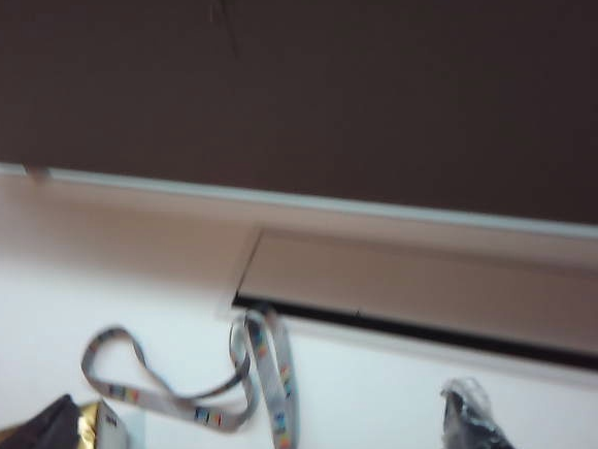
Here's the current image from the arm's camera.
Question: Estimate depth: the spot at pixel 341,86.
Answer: Somewhere near 38.4 cm.

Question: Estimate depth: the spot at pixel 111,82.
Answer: Somewhere near 44.5 cm.

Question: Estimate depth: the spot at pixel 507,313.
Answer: Somewhere near 41.3 cm.

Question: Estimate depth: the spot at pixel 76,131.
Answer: Somewhere near 51.3 cm.

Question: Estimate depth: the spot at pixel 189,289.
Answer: Somewhere near 47.2 cm.

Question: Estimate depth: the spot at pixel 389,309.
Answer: Somewhere near 43.0 cm.

